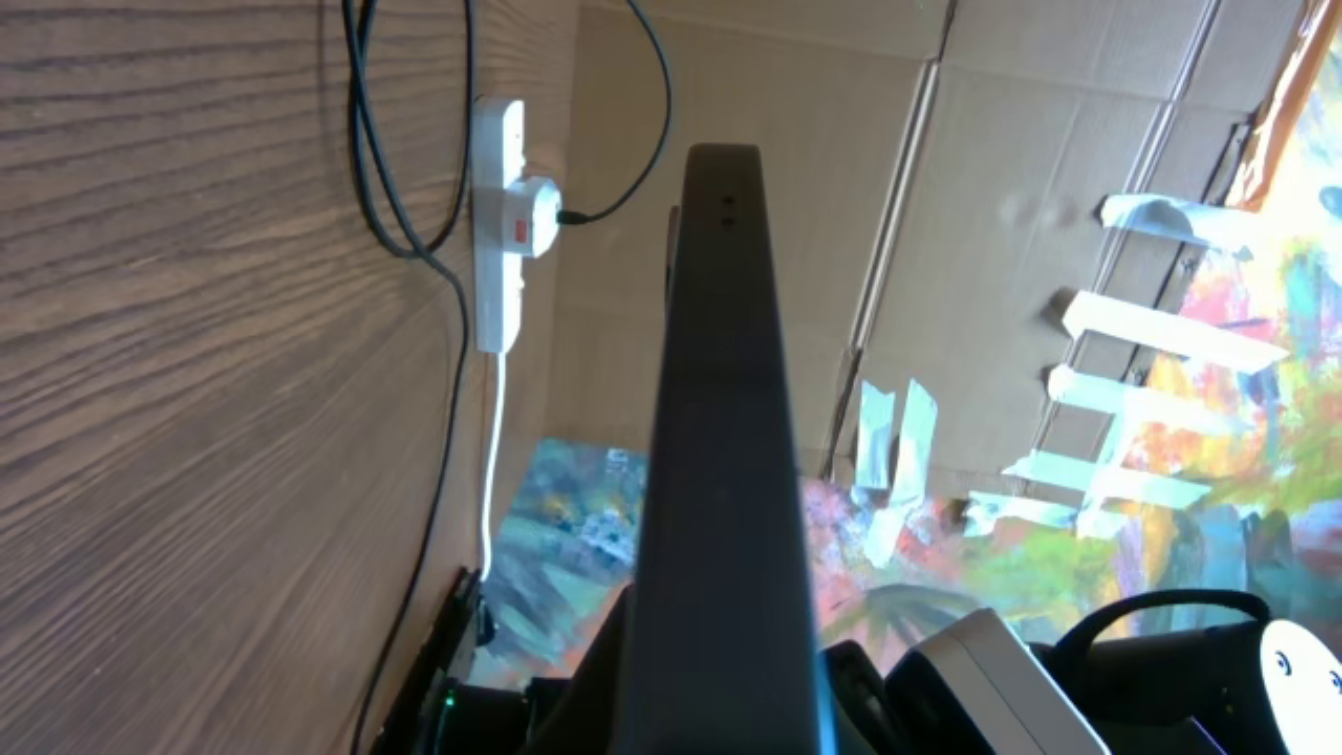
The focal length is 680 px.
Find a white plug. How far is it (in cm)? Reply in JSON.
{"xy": [514, 202], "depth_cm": 50.0}
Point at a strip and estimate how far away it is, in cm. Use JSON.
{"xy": [1097, 313], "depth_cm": 98.5}
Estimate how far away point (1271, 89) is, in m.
0.856
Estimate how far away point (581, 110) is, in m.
0.873
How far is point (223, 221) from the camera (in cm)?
23.2
